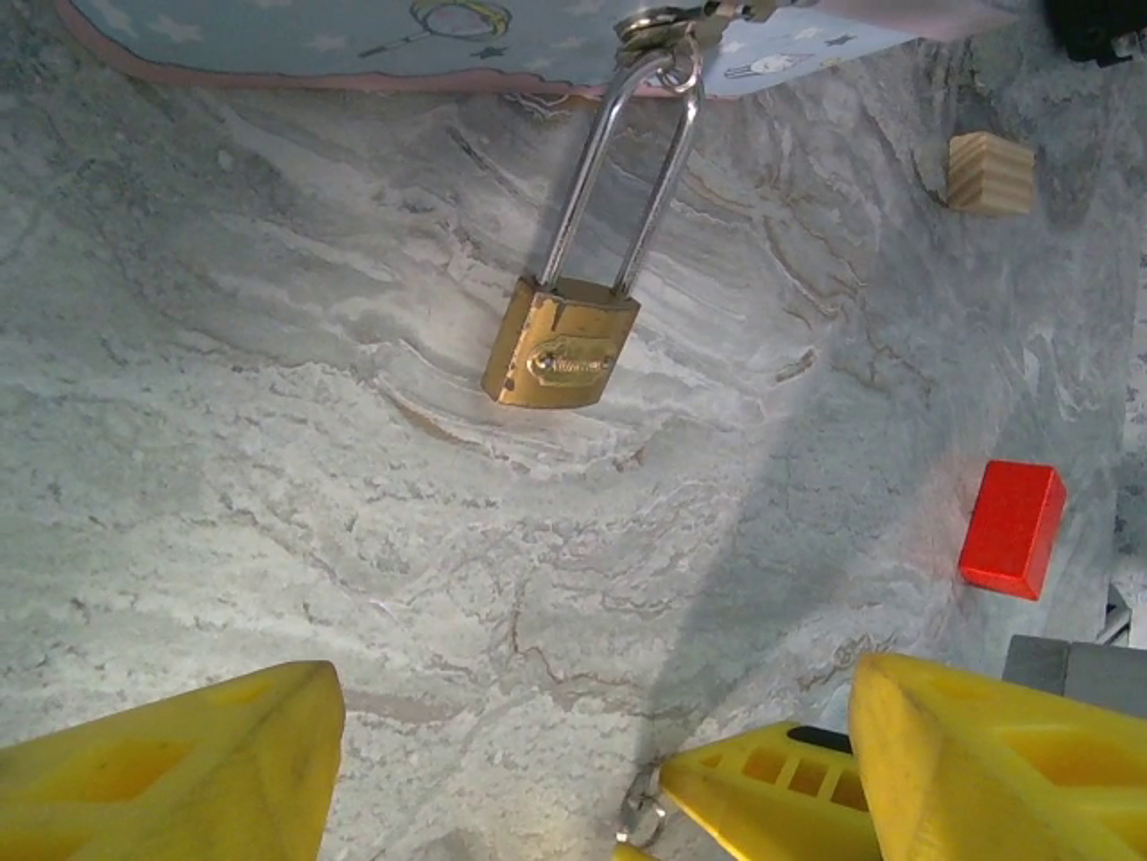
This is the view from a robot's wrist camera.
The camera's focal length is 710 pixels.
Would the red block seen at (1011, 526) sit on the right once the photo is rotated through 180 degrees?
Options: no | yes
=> no
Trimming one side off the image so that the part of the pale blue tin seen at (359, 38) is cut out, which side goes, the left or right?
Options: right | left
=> left
